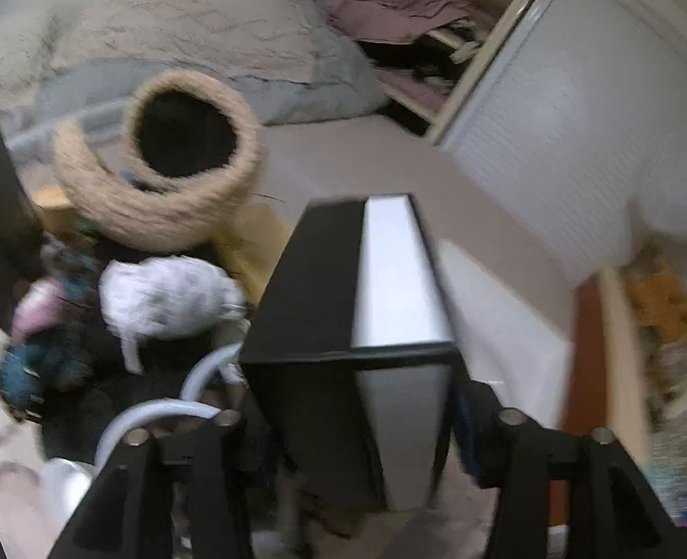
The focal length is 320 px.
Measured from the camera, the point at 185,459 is 2.7 inches away.
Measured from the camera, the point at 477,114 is 32.0 inches away.
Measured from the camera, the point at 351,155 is 28.0 inches away.
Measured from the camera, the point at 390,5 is 34.3 inches away.
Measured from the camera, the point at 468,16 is 31.2 inches away.
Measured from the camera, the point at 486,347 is 18.4 inches away.
